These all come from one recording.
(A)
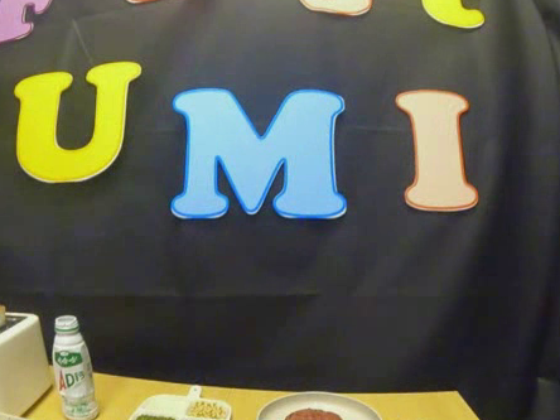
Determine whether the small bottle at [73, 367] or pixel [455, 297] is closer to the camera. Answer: small bottle at [73, 367]
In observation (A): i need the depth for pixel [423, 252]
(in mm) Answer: 846
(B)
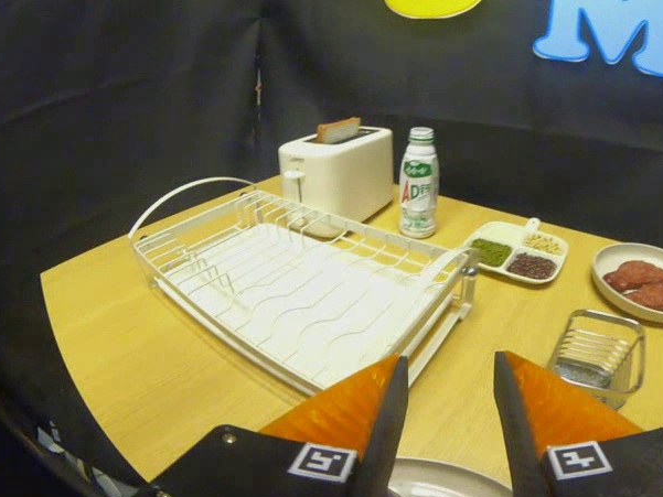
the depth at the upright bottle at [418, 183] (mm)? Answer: 534
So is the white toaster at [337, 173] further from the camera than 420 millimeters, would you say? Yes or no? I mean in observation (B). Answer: Yes
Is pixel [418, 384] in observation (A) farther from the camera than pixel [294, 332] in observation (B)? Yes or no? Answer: Yes
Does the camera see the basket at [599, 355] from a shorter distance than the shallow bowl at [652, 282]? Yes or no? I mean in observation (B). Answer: Yes
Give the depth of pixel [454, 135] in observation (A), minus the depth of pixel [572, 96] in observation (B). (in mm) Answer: 320
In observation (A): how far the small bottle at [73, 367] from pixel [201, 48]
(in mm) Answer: 766
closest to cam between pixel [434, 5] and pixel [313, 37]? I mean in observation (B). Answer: pixel [434, 5]
